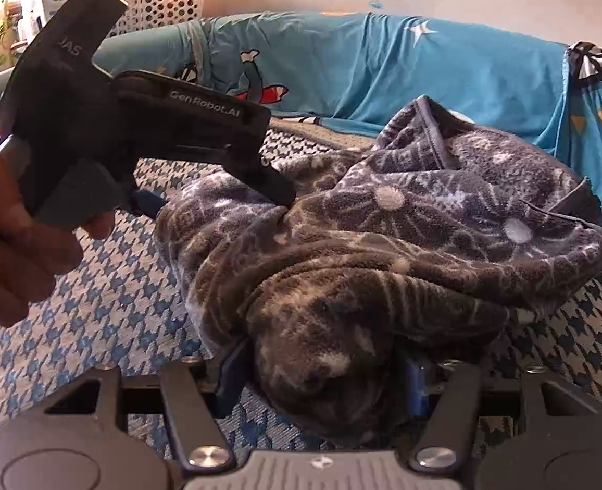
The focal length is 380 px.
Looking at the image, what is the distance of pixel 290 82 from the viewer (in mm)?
590

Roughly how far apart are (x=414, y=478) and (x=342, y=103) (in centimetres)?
51.7

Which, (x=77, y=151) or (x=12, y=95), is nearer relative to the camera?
(x=12, y=95)

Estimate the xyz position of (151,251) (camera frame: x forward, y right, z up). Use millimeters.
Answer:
(337, -136, -5)

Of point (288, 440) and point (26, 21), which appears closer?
point (288, 440)

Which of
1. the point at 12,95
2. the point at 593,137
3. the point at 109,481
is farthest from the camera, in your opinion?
the point at 593,137

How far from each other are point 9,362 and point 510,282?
0.326 meters

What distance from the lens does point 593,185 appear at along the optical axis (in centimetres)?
29.5

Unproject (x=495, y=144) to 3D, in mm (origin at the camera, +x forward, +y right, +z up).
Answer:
(236, 131, 69)

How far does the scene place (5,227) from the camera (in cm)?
13.4

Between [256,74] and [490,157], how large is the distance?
52.2cm

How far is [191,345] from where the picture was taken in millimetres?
246

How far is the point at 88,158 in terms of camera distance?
179mm

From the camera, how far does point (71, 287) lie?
297mm

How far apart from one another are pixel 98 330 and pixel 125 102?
172 millimetres

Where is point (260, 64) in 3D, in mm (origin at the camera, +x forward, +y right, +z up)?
(632, -74, 314)

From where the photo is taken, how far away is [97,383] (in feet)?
0.254

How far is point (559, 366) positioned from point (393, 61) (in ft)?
1.292

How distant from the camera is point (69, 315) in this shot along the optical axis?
0.269 m

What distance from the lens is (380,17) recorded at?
0.462 metres

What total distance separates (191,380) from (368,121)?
461mm

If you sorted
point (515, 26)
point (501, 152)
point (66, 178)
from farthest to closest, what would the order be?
point (515, 26) > point (501, 152) > point (66, 178)

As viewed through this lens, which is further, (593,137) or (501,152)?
(593,137)
